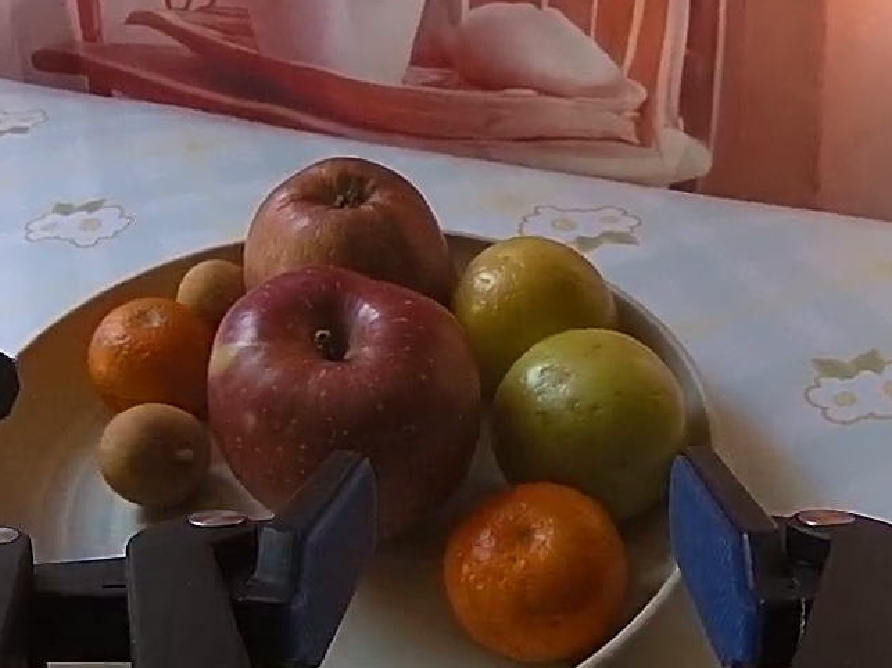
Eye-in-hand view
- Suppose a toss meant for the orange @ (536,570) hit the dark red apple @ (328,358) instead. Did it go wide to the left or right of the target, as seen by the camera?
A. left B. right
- A
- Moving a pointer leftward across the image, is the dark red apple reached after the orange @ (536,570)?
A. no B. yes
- B
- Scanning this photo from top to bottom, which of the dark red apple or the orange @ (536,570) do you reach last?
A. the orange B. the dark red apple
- A
